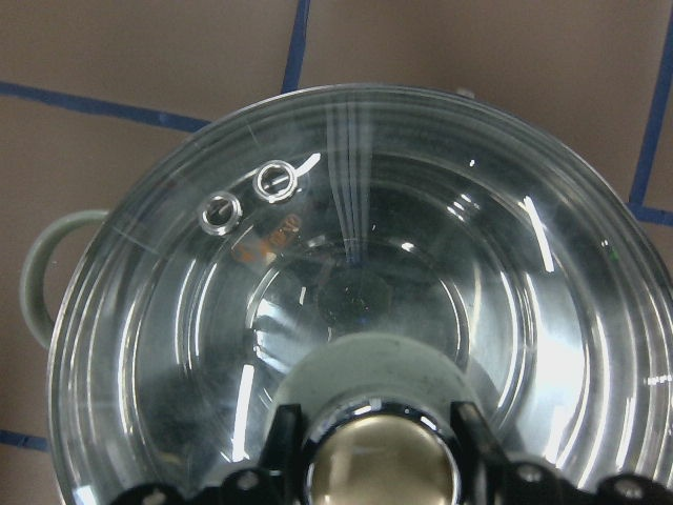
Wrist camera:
Question: please estimate depth for the spot at pixel column 205, row 294
Answer: approx. 22.2 cm

Question: please estimate depth for the spot at pixel column 240, row 314
Answer: approx. 23.1 cm

Question: please estimate depth for the spot at pixel column 81, row 476
Answer: approx. 18.5 cm

Question: please estimate depth for the spot at pixel column 107, row 432
Answer: approx. 19.5 cm

Question: please estimate depth for the spot at pixel column 643, row 193
Answer: approx. 32.4 cm

Question: please estimate depth for the spot at pixel column 243, row 473
Answer: approx. 11.0 cm

